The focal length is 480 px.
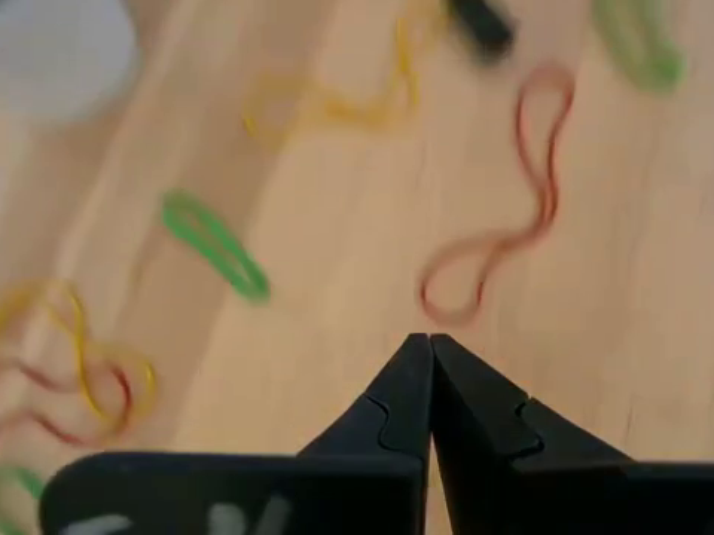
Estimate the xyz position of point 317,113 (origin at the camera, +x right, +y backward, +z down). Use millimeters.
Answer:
(-21, -262, -83)

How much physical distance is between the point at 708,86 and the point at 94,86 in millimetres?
327

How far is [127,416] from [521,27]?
0.948 ft

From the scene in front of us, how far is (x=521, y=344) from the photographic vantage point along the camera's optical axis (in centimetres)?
22.5

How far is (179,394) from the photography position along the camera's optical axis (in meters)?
0.23

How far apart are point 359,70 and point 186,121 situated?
9.9 centimetres

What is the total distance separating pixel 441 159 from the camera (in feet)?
0.82

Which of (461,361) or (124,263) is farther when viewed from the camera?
(124,263)

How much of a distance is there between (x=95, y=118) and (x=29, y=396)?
0.15 m

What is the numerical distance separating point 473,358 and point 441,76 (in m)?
0.21

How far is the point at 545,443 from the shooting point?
0.194ft

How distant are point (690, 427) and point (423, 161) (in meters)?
0.18

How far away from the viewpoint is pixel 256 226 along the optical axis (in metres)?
0.25

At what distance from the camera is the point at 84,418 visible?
0.23 m

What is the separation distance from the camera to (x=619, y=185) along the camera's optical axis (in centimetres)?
23.8

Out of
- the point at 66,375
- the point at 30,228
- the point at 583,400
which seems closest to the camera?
the point at 583,400

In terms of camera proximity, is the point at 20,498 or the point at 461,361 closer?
the point at 461,361

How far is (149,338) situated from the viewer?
24.2 centimetres

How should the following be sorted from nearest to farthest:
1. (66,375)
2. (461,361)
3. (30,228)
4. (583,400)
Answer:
(461,361) → (583,400) → (66,375) → (30,228)

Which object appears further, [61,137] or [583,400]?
[61,137]

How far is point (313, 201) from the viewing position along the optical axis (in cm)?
25.0

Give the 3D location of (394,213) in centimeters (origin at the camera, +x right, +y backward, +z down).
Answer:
(1.9, -24.5, -2.7)

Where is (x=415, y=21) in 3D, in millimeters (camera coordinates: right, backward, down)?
(33, -270, -138)
